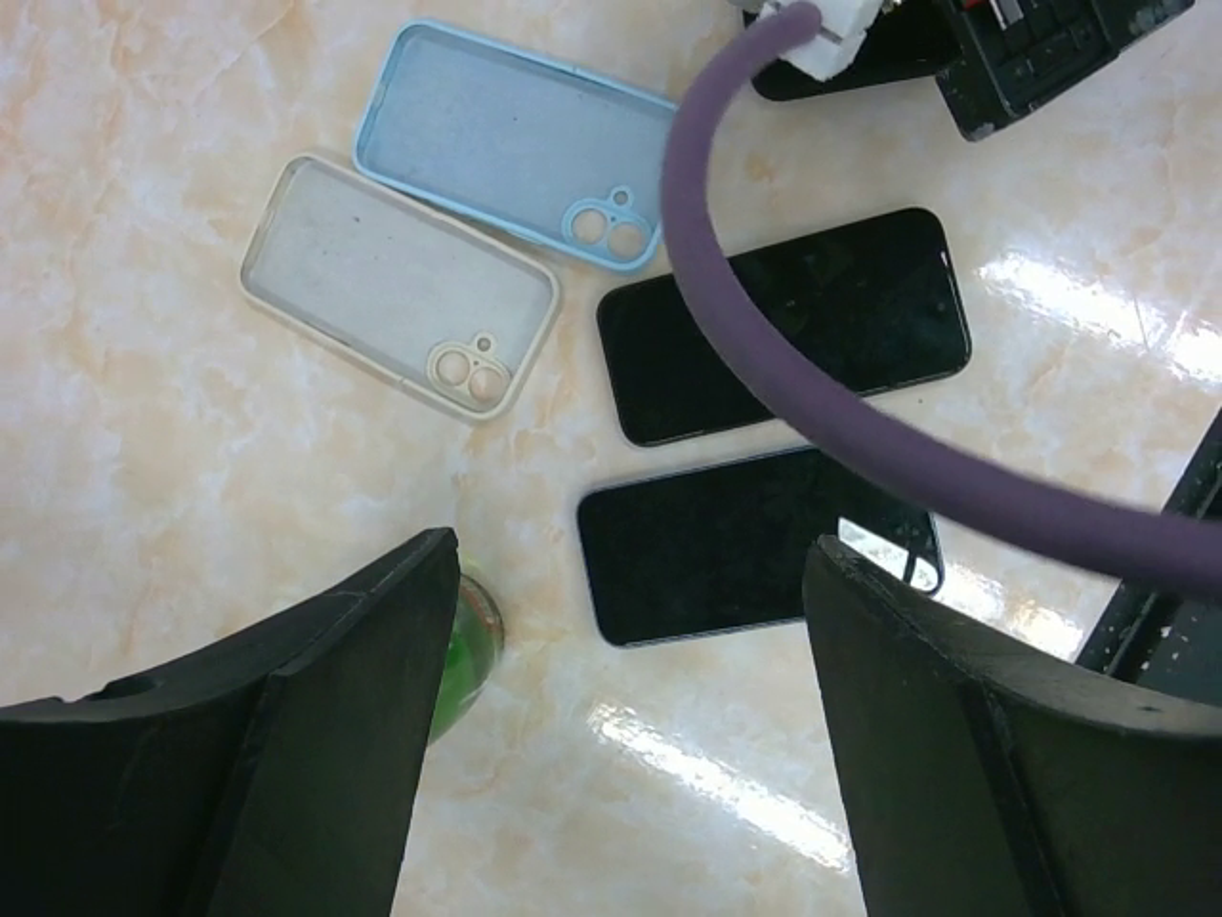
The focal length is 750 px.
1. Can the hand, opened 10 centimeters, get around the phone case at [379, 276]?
yes
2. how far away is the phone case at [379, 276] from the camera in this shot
34.9 centimeters
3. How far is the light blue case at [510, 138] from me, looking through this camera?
33.6 centimeters
